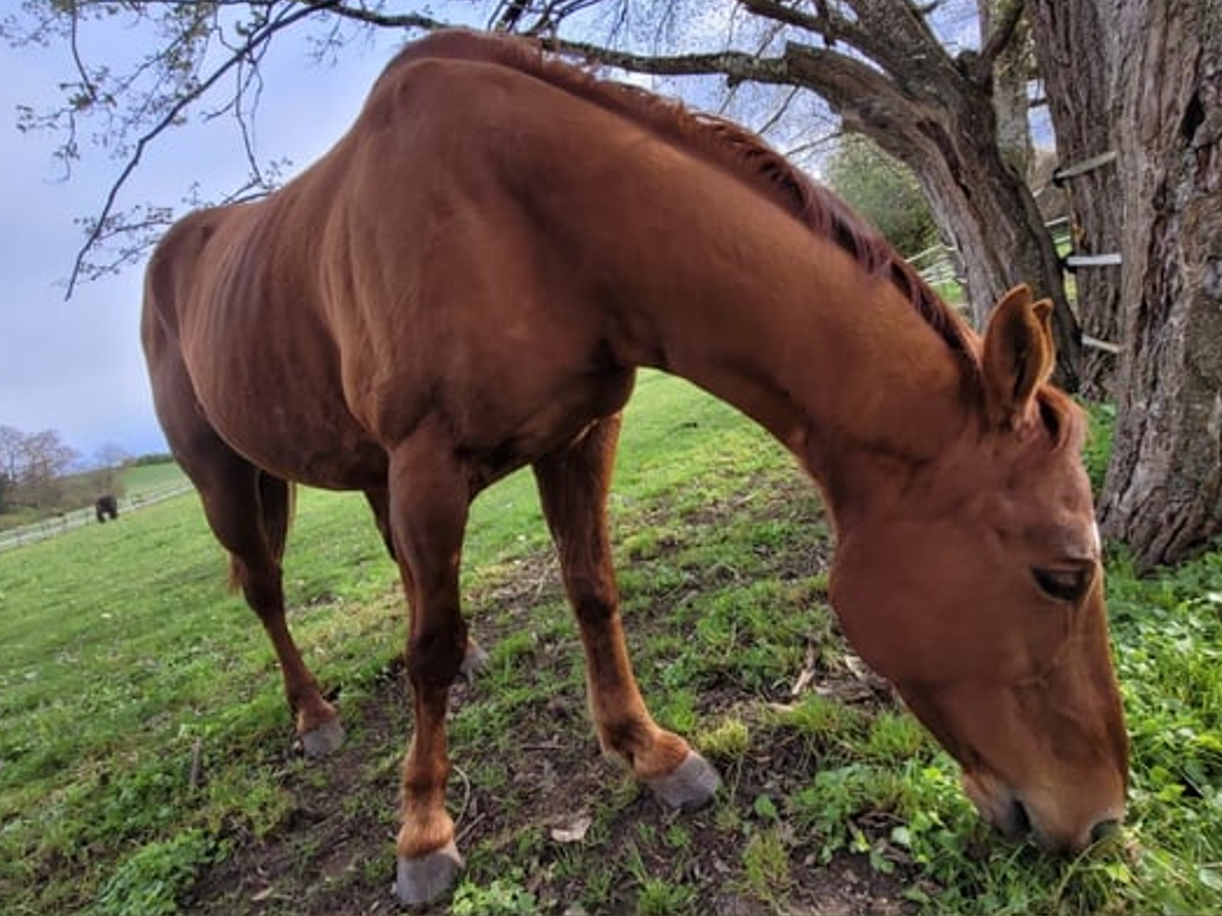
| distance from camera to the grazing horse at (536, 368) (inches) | 45.7 |
